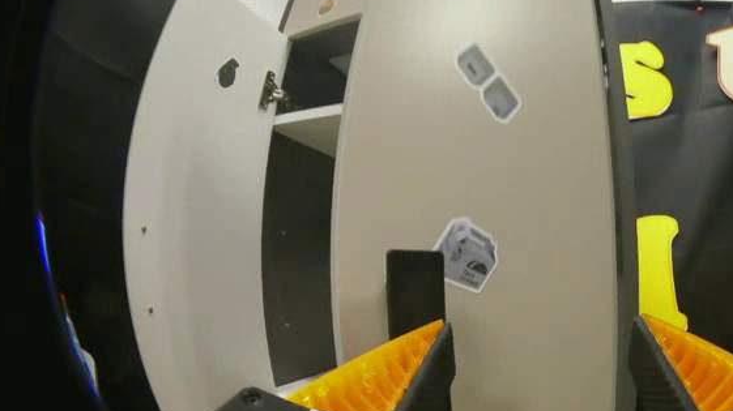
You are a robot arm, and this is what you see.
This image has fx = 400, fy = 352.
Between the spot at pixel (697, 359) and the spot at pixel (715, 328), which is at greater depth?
the spot at pixel (715, 328)
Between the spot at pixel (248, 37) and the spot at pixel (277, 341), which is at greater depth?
the spot at pixel (277, 341)
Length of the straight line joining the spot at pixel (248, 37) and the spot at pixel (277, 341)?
about 49.4 centimetres
